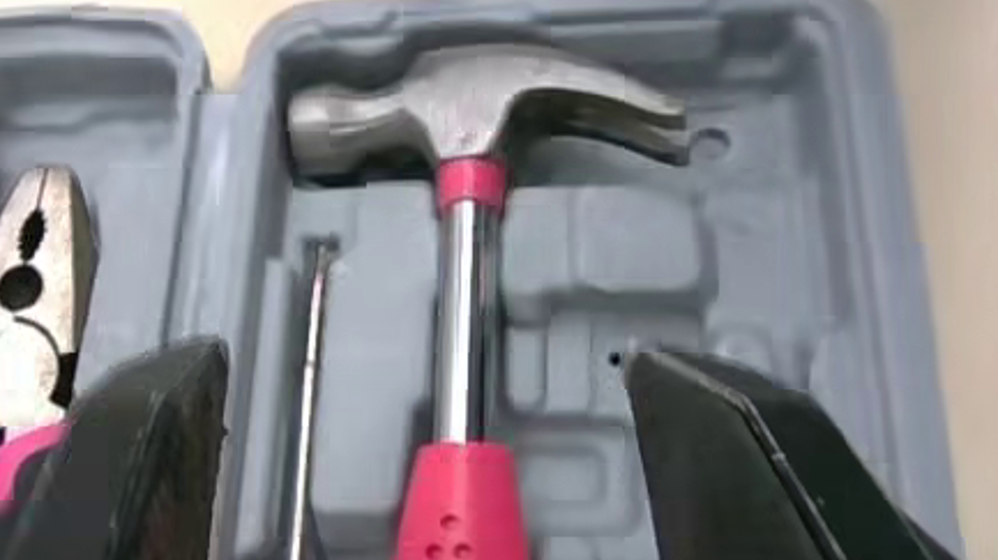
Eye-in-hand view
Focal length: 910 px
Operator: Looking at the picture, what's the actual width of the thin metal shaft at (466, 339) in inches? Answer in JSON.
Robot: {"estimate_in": 0.4}
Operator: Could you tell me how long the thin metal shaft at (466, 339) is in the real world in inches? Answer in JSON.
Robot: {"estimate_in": 1.7}
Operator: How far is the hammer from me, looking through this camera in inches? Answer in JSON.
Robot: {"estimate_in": 6.3}
